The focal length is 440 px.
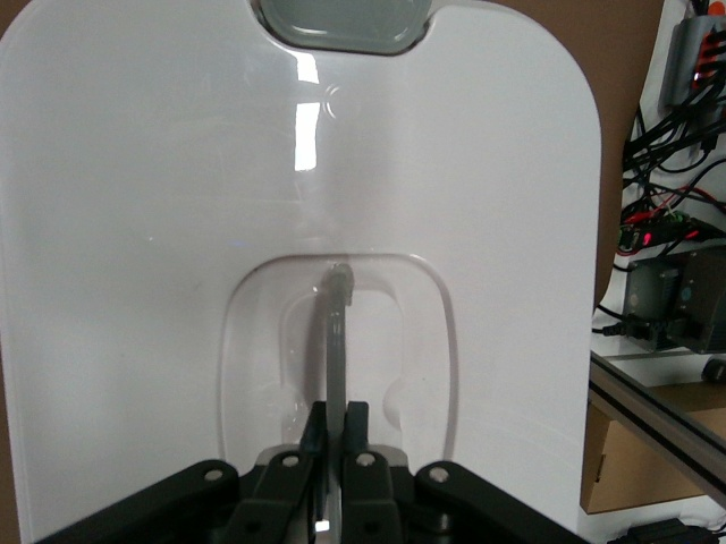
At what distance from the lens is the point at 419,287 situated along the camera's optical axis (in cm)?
18.1

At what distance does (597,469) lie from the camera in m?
0.635

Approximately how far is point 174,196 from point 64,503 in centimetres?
13.1

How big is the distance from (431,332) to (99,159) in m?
0.143

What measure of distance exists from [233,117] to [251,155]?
0.015 metres

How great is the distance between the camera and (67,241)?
16.1 centimetres

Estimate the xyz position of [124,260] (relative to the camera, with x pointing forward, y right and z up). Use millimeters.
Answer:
(163, -91, 6)

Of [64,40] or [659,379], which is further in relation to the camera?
[659,379]

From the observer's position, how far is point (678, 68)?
20.58 inches

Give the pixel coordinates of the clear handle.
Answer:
(337, 341)

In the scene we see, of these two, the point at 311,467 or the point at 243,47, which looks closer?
the point at 311,467

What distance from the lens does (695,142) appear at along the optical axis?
0.548 meters

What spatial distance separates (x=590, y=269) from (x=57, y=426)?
0.227 m

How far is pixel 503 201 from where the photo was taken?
0.595 ft

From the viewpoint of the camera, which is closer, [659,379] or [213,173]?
[213,173]

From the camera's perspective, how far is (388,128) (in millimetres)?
168

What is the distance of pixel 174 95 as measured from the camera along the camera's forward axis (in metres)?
0.157

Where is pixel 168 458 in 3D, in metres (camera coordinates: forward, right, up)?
(0.175, -0.080, -0.073)
